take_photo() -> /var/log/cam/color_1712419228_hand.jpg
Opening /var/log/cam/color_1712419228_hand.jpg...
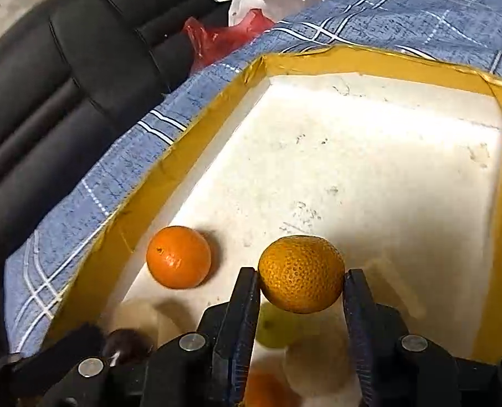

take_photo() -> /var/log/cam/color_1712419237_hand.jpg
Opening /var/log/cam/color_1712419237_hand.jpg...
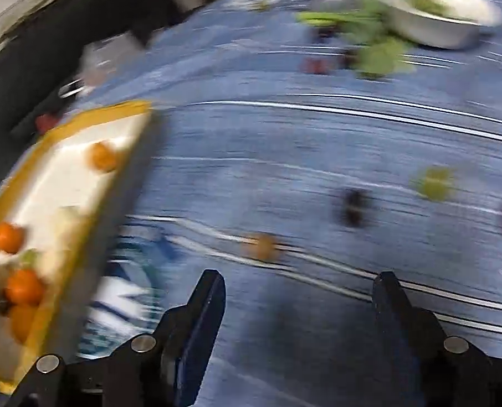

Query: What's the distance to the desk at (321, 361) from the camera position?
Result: 0.174 m
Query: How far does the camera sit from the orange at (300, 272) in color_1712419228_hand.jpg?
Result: 0.110 m
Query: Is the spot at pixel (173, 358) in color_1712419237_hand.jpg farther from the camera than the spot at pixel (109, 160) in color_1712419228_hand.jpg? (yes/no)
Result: No
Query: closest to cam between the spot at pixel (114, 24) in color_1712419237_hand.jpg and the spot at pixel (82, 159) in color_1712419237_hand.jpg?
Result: The spot at pixel (82, 159) in color_1712419237_hand.jpg
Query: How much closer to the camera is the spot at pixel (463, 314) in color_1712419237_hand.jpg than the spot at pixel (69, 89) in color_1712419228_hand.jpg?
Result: 0.591 m
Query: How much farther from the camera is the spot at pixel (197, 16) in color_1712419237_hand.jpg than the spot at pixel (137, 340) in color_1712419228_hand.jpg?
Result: 0.440 m
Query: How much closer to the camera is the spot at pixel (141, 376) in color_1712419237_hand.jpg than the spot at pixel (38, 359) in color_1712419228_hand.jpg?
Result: 0.056 m
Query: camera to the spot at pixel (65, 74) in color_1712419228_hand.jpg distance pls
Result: 0.735 m
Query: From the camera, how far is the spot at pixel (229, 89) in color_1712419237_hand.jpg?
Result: 0.363 m
